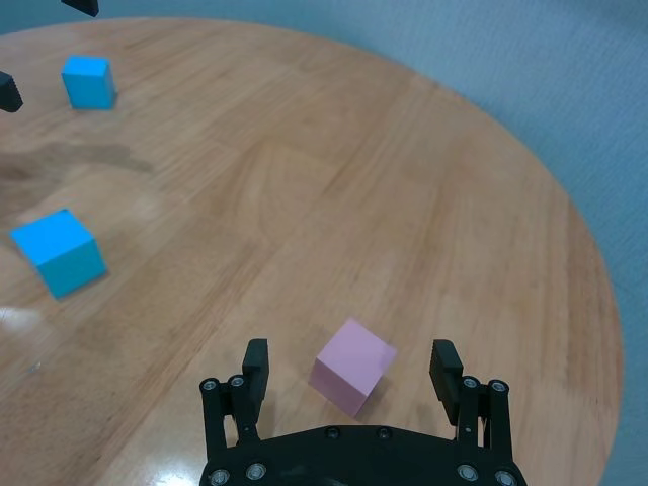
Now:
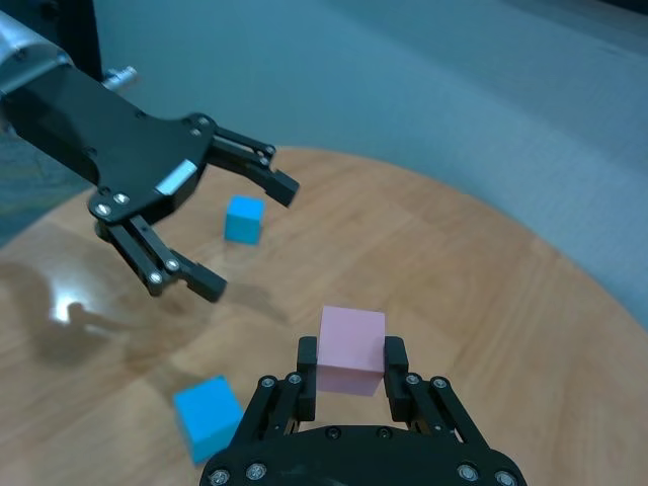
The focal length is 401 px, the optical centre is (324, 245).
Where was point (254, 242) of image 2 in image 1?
[109, 107]
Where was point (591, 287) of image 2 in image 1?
[469, 108]
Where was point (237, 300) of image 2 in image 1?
[94, 159]
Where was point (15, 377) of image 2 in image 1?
out of view
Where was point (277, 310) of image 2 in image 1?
[140, 162]
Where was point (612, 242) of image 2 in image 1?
[481, 60]
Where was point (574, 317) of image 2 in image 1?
[451, 133]
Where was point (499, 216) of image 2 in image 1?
[379, 60]
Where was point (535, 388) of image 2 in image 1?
[411, 191]
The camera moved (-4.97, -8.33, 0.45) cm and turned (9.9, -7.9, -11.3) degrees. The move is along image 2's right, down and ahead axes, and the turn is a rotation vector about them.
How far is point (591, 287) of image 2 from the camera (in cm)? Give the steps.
In image 1: (469, 108)
Lens distortion: small
With the camera's turn undone = (469, 108) rotated by (-9.9, 7.9, 11.3) degrees = (547, 212)
Shift in y = 212 − 287 = -75 px
Pixels from centre = 212 − 245 = -33 px
Depth = (focal length × move down − pixels from centre × move ahead) / shift = (401 × (-8.33) − (-33) × 0.45) / (-75) = (-3340.33 − (-14.85)) / (-75) = -3325.48 / (-75) = 44.3 cm
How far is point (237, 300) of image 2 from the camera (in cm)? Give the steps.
In image 1: (94, 159)
Lens distortion: small
With the camera's turn undone = (94, 159) rotated by (-9.9, 7.9, 11.3) degrees = (180, 198)
Shift in y = 198 − 300 = -102 px
Pixels from centre = 198 − 245 = -47 px
Depth = (focal length × move down − pixels from centre × move ahead) / shift = (401 × (-8.33) − (-47) × 0.45) / (-102) = (-3340.33 − (-21.15)) / (-102) = -3319.18 / (-102) = 32.5 cm
